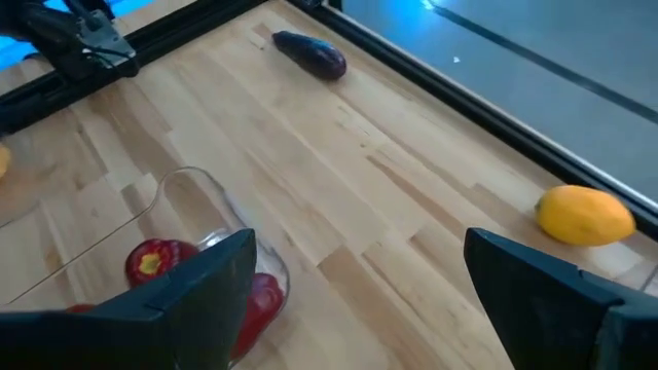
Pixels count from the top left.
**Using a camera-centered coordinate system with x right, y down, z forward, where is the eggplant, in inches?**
(-1.4, -7.8, 19.5)

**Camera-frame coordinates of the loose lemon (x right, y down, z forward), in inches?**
(9.1, 1.0, 12.1)

